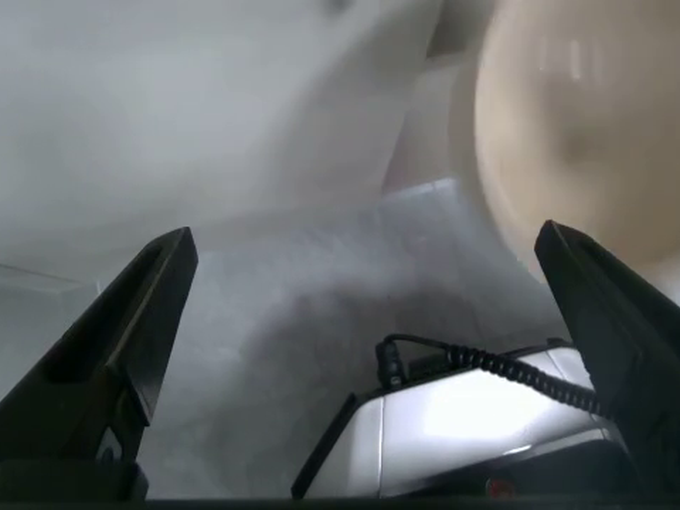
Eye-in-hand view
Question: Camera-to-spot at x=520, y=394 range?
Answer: Somewhere near 456 mm.

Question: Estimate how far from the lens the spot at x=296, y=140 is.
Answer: It's roughly 365 mm from the lens.

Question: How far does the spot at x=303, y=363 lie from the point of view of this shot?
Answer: 693 mm.

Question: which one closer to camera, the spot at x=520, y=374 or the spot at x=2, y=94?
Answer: I'd say the spot at x=2, y=94.

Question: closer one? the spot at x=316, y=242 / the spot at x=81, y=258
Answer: the spot at x=81, y=258

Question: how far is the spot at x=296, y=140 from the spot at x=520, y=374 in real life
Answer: Best guess: 308 mm.

